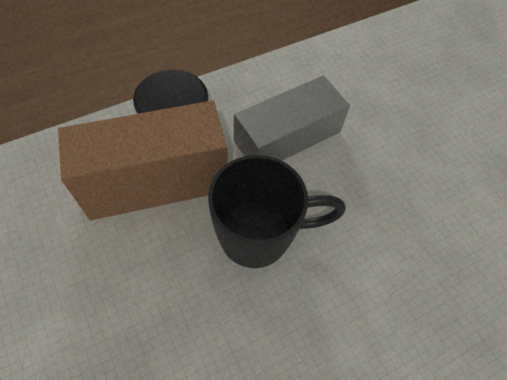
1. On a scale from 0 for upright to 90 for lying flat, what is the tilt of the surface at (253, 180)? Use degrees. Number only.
5
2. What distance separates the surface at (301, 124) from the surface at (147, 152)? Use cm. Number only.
16.4
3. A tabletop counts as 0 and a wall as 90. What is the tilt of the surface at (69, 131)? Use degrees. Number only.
0
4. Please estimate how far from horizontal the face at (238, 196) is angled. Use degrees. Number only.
83
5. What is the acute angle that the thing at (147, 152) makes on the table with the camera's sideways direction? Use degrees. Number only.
15
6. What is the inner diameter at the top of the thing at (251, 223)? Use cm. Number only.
8.0
